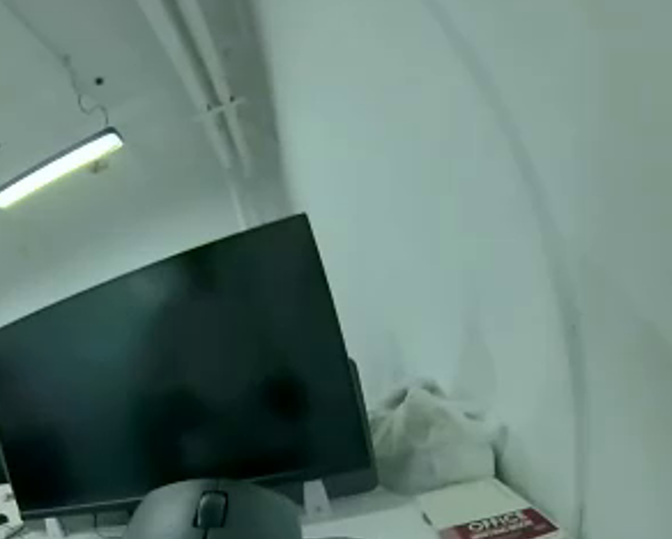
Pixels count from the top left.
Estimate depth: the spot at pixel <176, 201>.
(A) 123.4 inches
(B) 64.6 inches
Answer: A
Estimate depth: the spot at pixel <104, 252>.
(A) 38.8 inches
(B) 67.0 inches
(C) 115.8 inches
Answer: C
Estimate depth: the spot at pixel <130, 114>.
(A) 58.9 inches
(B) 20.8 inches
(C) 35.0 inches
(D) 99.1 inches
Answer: D
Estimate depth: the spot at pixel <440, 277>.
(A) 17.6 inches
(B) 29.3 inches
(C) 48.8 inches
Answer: B
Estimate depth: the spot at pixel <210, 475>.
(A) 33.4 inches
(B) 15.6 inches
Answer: B
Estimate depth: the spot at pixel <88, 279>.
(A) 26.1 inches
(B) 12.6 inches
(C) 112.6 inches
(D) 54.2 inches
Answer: C
